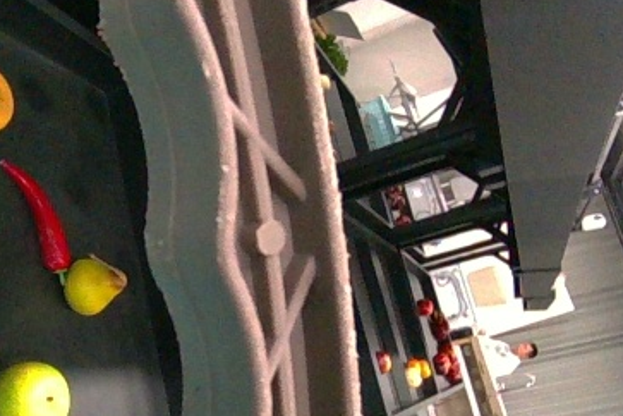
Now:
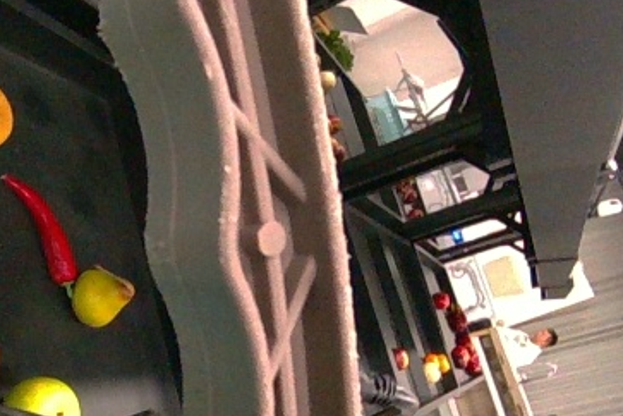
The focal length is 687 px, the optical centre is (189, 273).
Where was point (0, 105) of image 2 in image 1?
[2, 90]
